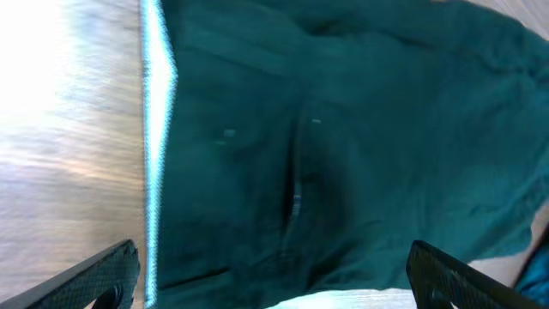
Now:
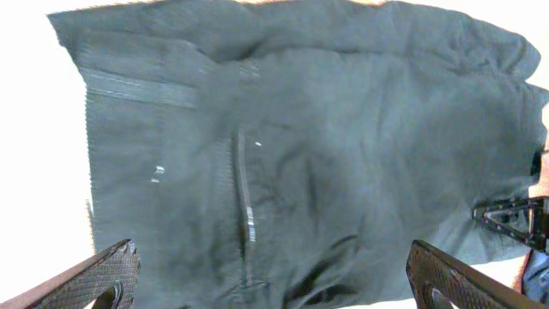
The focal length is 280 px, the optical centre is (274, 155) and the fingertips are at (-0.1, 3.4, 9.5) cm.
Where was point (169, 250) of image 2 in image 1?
[221, 212]
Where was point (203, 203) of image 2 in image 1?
[260, 172]
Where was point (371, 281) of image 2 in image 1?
[386, 269]
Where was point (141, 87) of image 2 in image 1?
[233, 48]
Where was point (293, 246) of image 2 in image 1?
[327, 225]
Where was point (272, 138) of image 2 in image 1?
[331, 117]
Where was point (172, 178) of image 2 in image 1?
[239, 142]
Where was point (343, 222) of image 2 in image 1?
[372, 208]
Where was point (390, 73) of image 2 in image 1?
[442, 68]
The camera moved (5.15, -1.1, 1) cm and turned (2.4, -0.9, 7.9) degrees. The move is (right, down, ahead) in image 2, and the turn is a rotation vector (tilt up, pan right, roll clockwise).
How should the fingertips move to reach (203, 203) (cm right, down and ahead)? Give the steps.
Match in image 1: (260, 172)
Lens distortion: small
With the camera's turn undone = (260, 172) rotated by (-2.4, 0.9, -7.9) degrees = (268, 185)
Parallax in x = 268 - 203 = 65 px
Pixels from centre = 268 - 274 = -6 px
Depth = (focal length × move right - pixels from centre × move ahead) / parallax = (280 × 5.15 - (-6) × 1) / 65 = (1442 - (-6)) / 65 = 1448 / 65 = 22.3 cm
Right of the camera = (x - centre x) × depth / focal length = (203 - 274) × 22.3 / 280 = -5.7 cm
Down from the camera = (y - centre y) × depth / focal length = (203 - 155) × 22.3 / 280 = 3.8 cm
Offset = (right, down, depth) - fingertips = (-5.7, 3.8, 22.3) - (-0.1, 3.4, 9.5) = (-5.6, 0.4, 12.8) cm
Is that point where the fingertips would close? no
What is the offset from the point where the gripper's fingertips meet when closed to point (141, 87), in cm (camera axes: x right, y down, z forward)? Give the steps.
Match in image 1: (233, 48)
Lens distortion: small
With the camera's turn undone = (233, 48) rotated by (-2.4, 0.9, -7.9) degrees = (225, 68)
Parallax in x = 225 - 141 = 84 px
Pixels from centre = 225 - 274 = -49 px
Depth = (focal length × move right - pixels from centre × move ahead) / parallax = (280 × 5.15 - (-49) × 1) / 84 = (1442 - (-49)) / 84 = 1491 / 84 = 17.8 cm
Right of the camera ≈ -8.6 cm
Down from the camera ≈ -4.3 cm
Offset = (right, down, depth) - fingertips = (-8.6, -4.3, 17.8) - (-0.1, 3.4, 9.5) = (-8.5, -7.7, 8.3) cm
Is that point where the fingertips would close? no
